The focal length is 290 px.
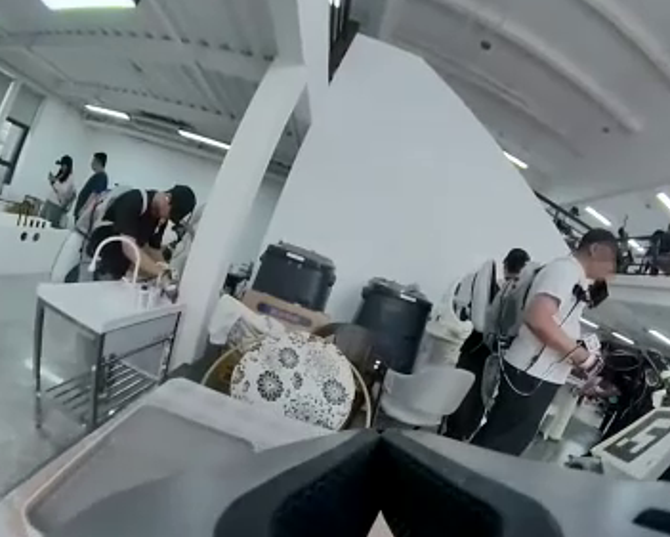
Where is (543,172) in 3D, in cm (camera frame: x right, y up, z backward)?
(578.7, 284.2, -680.4)

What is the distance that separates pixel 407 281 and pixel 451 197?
99.4 cm

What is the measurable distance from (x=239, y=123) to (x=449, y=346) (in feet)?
12.941

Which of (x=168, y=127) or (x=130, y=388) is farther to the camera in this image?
(x=168, y=127)

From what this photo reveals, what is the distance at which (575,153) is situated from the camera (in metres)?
5.362

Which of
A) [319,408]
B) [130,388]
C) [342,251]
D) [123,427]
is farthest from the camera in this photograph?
[342,251]

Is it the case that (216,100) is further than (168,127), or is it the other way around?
(168,127)

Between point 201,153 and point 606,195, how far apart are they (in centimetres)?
932.5

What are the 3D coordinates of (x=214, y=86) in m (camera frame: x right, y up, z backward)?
(-1.450, 2.145, -3.081)

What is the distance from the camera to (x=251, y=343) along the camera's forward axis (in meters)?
1.186

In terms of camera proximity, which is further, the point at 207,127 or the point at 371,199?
the point at 207,127

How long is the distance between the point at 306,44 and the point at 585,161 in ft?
23.882

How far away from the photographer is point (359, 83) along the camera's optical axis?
2763 millimetres

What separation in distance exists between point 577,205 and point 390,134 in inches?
271.09

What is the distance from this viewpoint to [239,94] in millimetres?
3121

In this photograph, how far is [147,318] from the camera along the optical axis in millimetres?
1305

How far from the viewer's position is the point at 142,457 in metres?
0.339

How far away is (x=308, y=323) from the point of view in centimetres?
186.5

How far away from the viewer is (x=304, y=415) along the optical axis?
0.849 meters

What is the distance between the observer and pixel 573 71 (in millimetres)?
3602

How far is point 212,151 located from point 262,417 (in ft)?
17.845

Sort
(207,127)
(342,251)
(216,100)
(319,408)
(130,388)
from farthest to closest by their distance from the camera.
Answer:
(207,127) → (216,100) → (342,251) → (130,388) → (319,408)

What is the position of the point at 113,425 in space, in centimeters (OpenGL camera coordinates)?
(-35.8, -23.7, -36.7)
